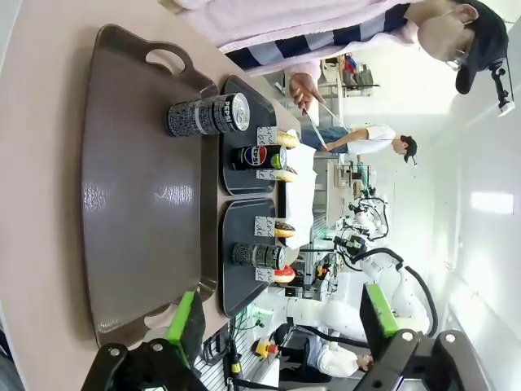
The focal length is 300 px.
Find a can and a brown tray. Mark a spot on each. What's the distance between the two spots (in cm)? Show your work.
Can: at (217, 114), depth ≈ 36.7 cm
Brown tray: at (151, 236), depth ≈ 39.6 cm
Difference in the image plane ≈ 19.0 cm
Depth difference = 39.6 - 36.7 = 2.9 cm
Distance = √(difference in the image plane² + depth difference²) = √(19.0² + 2.9²) = 19.2 cm
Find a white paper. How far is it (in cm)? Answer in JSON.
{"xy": [264, 224], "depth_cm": 75.9}
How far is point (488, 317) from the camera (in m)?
2.25
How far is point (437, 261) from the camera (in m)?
3.71
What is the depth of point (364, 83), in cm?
423.8
